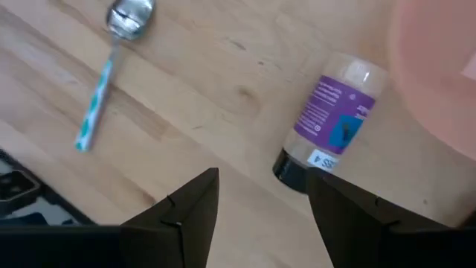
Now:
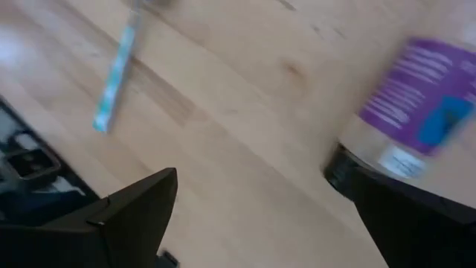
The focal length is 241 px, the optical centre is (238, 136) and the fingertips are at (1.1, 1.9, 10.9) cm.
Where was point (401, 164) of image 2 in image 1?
[322, 161]
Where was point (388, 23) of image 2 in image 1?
[309, 60]
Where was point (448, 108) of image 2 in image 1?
[344, 122]
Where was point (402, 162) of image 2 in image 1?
[323, 160]
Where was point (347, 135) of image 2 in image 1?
[288, 143]
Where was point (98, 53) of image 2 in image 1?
[76, 80]
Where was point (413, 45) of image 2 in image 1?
[322, 81]
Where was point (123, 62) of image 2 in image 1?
[103, 90]
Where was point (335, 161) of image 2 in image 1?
[281, 162]
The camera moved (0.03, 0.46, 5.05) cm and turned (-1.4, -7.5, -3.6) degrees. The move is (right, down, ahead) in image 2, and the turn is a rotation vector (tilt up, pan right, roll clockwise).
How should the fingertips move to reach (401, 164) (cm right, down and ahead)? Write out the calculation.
In image 1: (322, 161)
Lens distortion: small
Without the rotation = (322, 161) rotated by (1.4, 7.5, 3.6) degrees = (357, 163)
Shift in x = 357 − 401 = -44 px
Pixels from centre = 357 − 238 = 119 px
Depth = (focal length × move right − pixels from centre × move ahead) ÷ shift = (241 × 0.03 − 119 × 5.05) ÷ (-44) = (7.23 − 600.95) ÷ (-44) = -593.72 ÷ (-44) = 13.5 cm
Right of the camera = (x − centre x) × depth ÷ focal length = (401 − 238) × 13.5 ÷ 241 = 9.1 cm
Down from the camera = (y − centre y) × depth ÷ focal length = (164 − 136) × 13.5 ÷ 241 = 1.6 cm
Offset = (right, down, depth) − fingertips = (9.1, 1.6, 13.5) − (1.1, 1.9, 10.9) = (8.0, -0.3, 2.6) cm
If I closed now, would that point be between the fingertips? no
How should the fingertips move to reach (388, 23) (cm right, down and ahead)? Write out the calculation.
In image 1: (309, 60)
Lens distortion: small
Without the rotation = (309, 60) rotated by (1.4, 7.5, 3.6) degrees = (351, 55)
Shift in x = 351 − 388 = -37 px
Pixels from centre = 351 − 238 = 113 px
Depth = (focal length × move right − pixels from centre × move ahead) ÷ shift = (241 × 0.03 − 113 × 5.05) ÷ (-37) = (7.23 − 570.65) ÷ (-37) = -563.42 ÷ (-37) = 15.2 cm
Right of the camera ≈ 9.6 cm
Down from the camera ≈ -7.2 cm
Offset = (right, down, depth) − fingertips = (9.6, -7.2, 15.2) − (1.1, 1.9, 10.9) = (8.5, -9.1, 4.3) cm
If I closed now, would that point be between the fingertips? no
